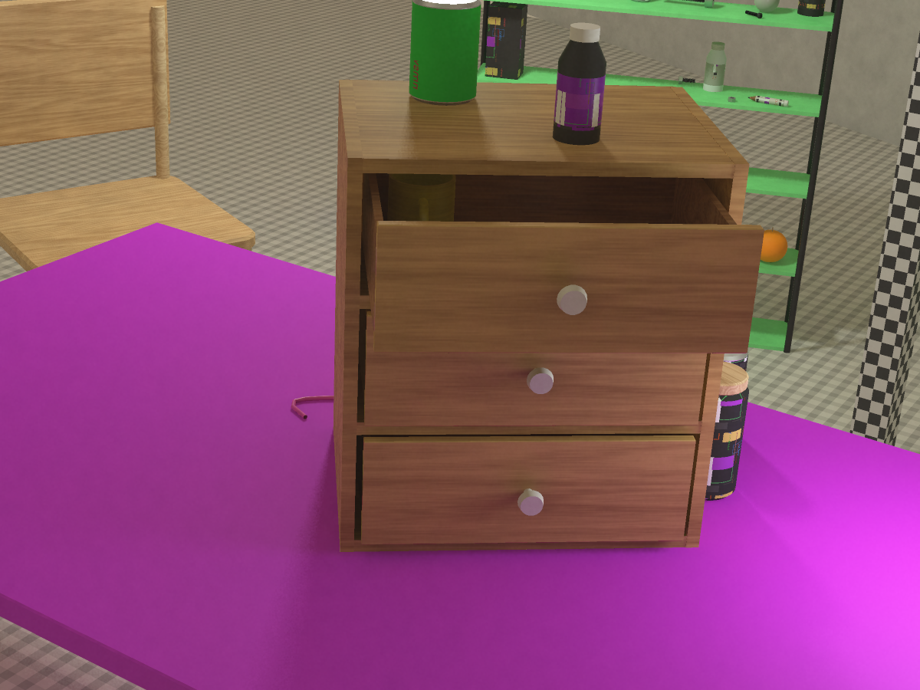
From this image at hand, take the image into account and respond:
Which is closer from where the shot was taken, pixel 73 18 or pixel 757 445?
pixel 757 445

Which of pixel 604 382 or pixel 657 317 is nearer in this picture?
pixel 657 317

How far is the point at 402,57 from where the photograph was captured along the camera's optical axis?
6.114 meters

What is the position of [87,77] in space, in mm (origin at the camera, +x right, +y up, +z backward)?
(-742, 534, -3056)

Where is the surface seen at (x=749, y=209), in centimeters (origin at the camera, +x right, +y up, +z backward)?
(87.5, 40.9, -463.4)

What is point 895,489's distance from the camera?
1.848 m

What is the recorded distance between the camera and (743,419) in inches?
69.64

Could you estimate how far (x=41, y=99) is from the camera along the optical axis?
302.0 centimetres

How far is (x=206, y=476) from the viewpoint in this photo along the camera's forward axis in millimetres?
1796

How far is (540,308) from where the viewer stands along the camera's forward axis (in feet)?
4.630

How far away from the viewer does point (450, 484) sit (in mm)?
1626

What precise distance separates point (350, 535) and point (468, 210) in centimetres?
37.5

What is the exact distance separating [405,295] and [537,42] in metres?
5.232

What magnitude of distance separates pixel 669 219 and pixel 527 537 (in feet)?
1.264

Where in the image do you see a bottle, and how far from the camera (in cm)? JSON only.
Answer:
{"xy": [579, 87], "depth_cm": 152.8}

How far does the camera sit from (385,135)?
1.551 meters

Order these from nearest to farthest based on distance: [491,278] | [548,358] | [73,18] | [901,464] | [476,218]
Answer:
[491,278] < [548,358] < [476,218] < [901,464] < [73,18]

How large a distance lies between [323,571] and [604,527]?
0.307 m
